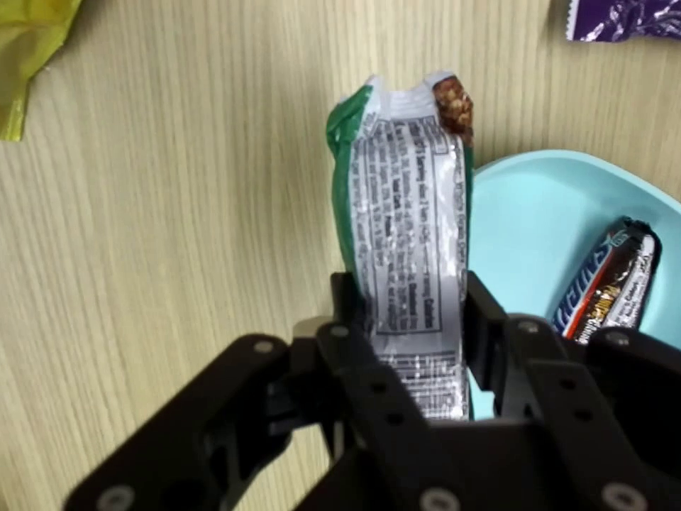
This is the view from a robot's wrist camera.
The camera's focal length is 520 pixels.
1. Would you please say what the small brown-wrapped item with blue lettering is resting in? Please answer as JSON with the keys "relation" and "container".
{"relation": "in", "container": "light blue bowl"}
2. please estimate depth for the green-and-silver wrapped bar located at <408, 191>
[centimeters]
14 cm.
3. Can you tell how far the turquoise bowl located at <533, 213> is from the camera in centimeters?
27 cm.
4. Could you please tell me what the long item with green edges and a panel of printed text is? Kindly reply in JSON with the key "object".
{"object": "wrapped snack bar"}
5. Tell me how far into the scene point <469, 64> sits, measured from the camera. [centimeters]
24 cm.
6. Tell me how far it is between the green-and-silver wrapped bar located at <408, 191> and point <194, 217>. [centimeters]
13 cm.
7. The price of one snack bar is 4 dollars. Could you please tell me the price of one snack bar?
One snack bar costs 4 dollars.
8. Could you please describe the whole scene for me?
A black gripper holds a wrapped snack bar above a light wood-grain surface. To the right is a light blue bowl with a small brown-wrapped bar in it. Parts of a yellow wrapper and a purple wrapper can be seen at the top corners.
